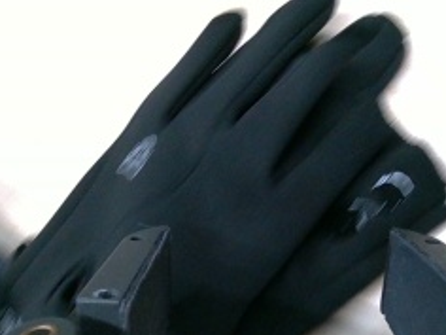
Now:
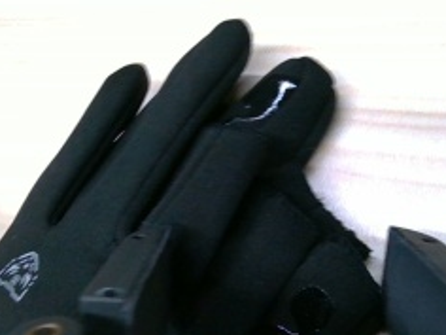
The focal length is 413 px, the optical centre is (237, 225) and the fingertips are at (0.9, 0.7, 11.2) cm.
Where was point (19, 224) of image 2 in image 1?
[139, 120]
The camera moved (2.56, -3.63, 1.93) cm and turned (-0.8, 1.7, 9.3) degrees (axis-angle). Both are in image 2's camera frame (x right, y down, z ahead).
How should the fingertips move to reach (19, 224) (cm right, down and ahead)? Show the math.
In image 1: (139, 120)
Lens distortion: small
Without the rotation = (139, 120) rotated by (0.8, -1.7, -9.3) degrees = (109, 131)
Parallax in y = 131 - 224 = -93 px
Pixels from centre = 131 - 225 = -94 px
Depth = (focal length · move down - pixels from centre · move ahead) / parallax = (413 · (-3.63) - (-94) · 1.93) / (-93) = (-1499.19 - (-181.42)) / (-93) = -1317.77 / (-93) = 14.2 cm
Right of the camera = (x - centre x) · depth / focal length = (19 - 237) · 14.2 / 413 = -7.5 cm
Down from the camera = (y - centre y) · depth / focal length = (224 - 225) · 14.2 / 413 = 0.0 cm
Offset = (right, down, depth) - fingertips = (-7.5, 0.0, 14.2) - (0.9, 0.7, 11.2) = (-8.4, -0.7, 3.0) cm
Between the fingers? no
